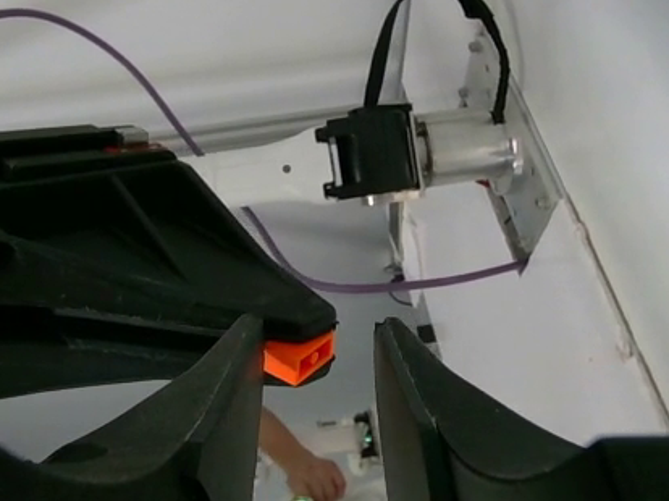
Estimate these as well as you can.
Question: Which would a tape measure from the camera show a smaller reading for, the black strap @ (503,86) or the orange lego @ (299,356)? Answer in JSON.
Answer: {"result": "the orange lego"}

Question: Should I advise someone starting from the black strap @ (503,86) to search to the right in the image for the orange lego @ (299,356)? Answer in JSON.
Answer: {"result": "no"}

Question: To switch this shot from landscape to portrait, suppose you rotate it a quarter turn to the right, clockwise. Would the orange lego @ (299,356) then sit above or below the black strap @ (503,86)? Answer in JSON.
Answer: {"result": "above"}

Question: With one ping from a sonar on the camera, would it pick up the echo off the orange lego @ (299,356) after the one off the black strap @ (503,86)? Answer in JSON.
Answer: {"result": "no"}

